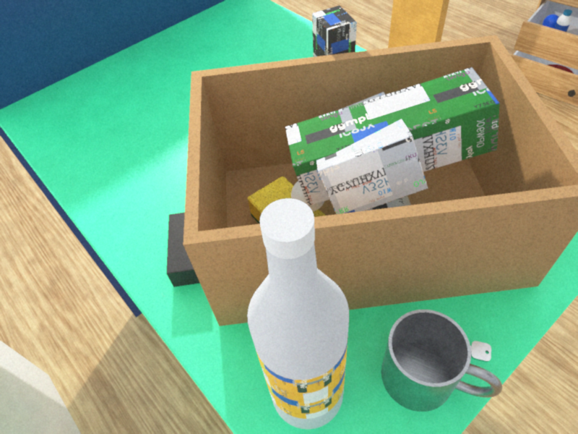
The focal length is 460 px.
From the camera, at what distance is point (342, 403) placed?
48.4 centimetres

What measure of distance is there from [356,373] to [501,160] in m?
0.315

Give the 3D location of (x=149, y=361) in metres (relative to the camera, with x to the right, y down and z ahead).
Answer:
(-0.413, 0.426, 1.372)

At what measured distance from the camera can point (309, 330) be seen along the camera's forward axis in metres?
0.311

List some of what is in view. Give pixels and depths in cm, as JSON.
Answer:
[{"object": "bottle", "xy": [298, 320], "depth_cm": 30.6}, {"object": "key", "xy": [480, 351], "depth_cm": 50.4}, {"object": "box", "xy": [426, 111], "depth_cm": 48.4}]

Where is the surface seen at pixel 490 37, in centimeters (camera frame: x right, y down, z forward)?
(24.8, -22.0, 57.2)

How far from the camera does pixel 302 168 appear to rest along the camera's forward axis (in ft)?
1.617

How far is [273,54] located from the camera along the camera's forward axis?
0.879 meters

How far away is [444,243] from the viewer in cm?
45.4

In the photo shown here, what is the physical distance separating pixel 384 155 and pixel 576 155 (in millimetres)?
182

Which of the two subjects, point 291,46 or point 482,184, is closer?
point 482,184

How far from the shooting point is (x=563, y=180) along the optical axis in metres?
0.453

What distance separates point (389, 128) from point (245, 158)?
0.261m

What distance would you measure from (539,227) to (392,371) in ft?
0.651

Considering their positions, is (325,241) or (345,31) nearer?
(325,241)

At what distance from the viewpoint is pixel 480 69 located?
23.51 inches

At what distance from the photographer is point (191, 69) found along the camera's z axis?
0.868 meters

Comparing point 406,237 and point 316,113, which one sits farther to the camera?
point 316,113
